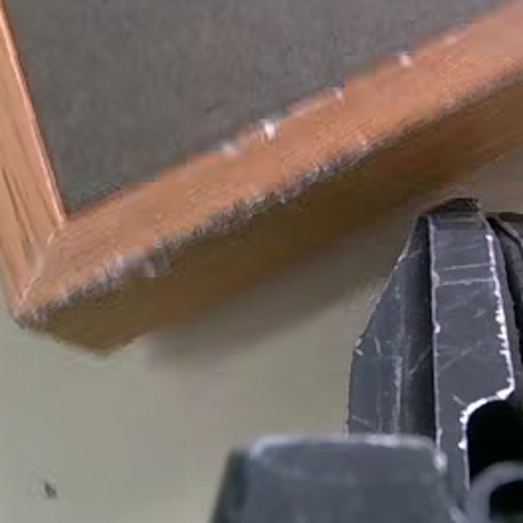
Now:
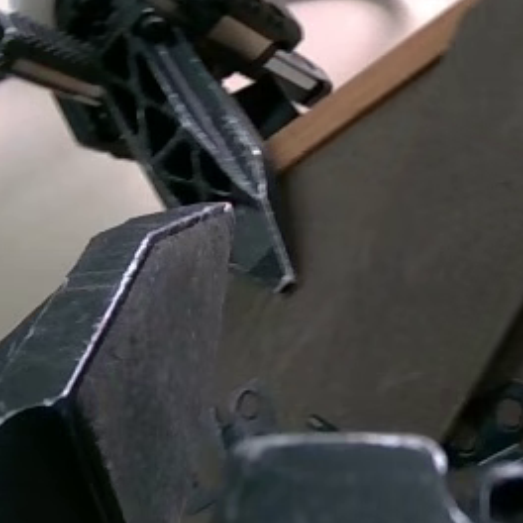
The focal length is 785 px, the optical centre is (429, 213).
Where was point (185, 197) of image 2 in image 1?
out of view
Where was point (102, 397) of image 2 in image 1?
on the gripper
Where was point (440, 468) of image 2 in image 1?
on the gripper
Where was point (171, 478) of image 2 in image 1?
on the gripper
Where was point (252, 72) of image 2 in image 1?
out of view
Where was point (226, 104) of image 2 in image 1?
out of view
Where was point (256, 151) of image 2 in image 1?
out of view
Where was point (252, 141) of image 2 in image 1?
out of view
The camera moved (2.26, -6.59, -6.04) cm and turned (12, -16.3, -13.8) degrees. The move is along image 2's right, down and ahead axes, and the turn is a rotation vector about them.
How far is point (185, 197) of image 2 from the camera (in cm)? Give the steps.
In image 1: out of view, so can't triangulate
Depth by eye ≈ 17.5 cm
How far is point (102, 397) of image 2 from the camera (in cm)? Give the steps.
In image 1: it moves with the camera, so can't triangulate
Depth by eye ≈ 6.3 cm
